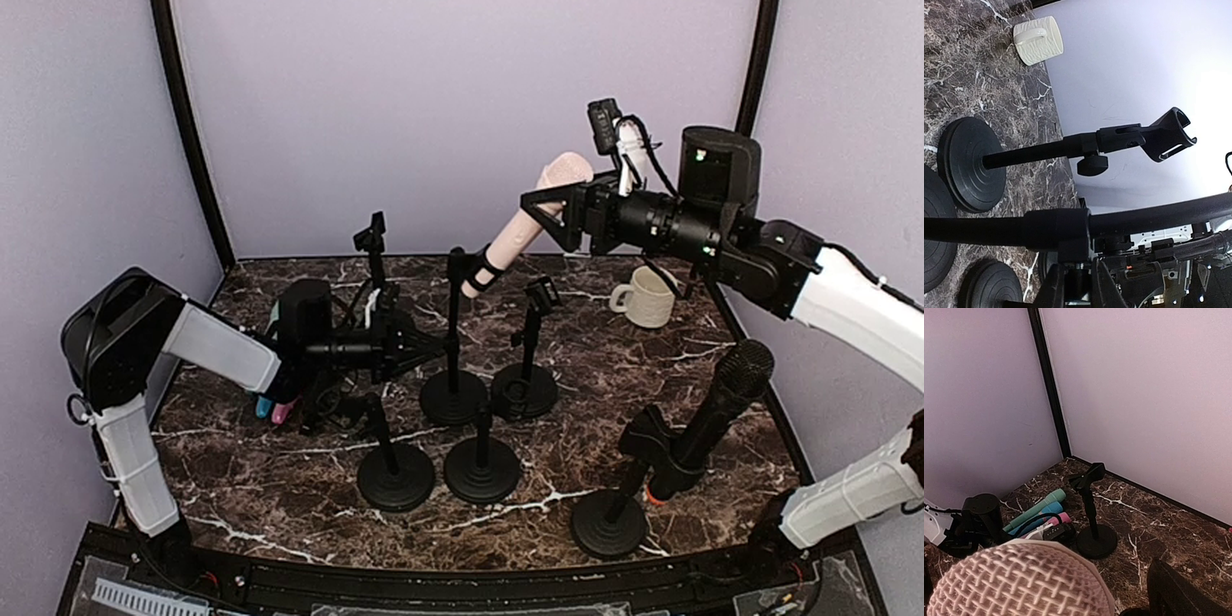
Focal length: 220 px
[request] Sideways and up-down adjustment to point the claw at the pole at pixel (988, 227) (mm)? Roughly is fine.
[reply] left 50; up 3
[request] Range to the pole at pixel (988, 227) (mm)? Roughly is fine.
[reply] 113
